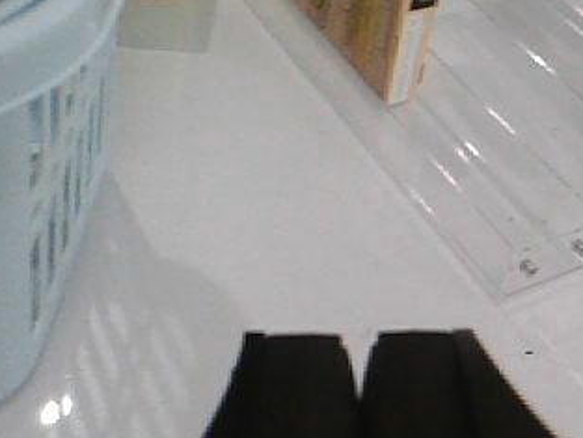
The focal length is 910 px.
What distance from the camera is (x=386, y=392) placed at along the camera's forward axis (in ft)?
0.330

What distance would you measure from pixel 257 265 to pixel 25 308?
0.122m

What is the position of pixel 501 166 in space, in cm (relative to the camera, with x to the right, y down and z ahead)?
(11.2, -2.8, 48.0)

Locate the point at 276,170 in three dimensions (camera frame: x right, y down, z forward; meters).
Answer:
(-0.008, -0.025, 0.466)

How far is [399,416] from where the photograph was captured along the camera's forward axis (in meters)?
0.096

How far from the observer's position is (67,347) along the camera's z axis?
384 mm

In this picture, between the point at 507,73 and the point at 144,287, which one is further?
the point at 507,73

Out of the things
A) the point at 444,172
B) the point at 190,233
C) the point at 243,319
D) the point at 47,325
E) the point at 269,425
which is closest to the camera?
the point at 269,425

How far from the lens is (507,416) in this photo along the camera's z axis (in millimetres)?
92

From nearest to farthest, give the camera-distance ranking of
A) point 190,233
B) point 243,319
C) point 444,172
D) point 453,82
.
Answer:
point 243,319
point 190,233
point 444,172
point 453,82

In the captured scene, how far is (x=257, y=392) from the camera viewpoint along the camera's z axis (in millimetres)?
101

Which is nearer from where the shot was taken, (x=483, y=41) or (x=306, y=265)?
(x=306, y=265)

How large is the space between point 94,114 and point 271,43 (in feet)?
0.614

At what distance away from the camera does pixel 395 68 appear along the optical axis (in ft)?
1.589

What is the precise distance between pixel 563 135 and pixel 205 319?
0.233 m

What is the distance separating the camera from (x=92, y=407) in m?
0.364

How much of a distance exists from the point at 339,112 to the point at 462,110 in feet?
0.233

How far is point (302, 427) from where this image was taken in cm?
9.3

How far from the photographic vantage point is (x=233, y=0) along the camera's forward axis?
576 millimetres

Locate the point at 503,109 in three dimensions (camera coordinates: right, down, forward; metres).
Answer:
(0.121, -0.063, 0.515)

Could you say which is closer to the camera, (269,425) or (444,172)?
(269,425)

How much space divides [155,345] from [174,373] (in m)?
0.016

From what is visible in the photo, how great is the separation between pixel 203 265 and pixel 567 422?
169 mm
